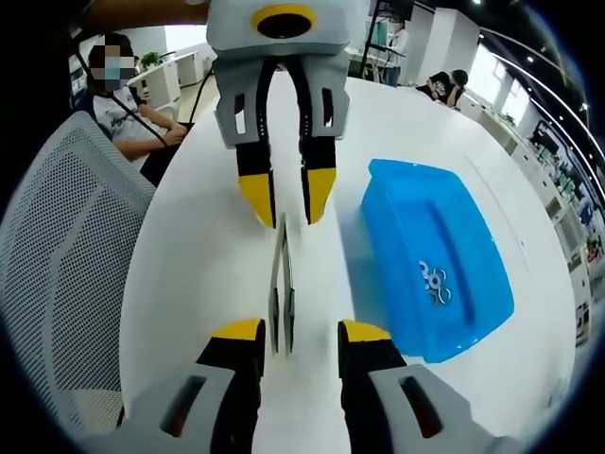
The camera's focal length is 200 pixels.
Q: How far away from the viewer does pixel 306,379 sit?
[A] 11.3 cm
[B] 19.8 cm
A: [A] 11.3 cm
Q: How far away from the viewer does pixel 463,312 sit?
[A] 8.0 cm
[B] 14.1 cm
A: [B] 14.1 cm
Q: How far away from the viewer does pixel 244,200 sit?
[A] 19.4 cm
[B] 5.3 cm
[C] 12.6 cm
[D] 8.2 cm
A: [A] 19.4 cm
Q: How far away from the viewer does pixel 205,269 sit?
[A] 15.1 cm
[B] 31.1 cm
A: [A] 15.1 cm
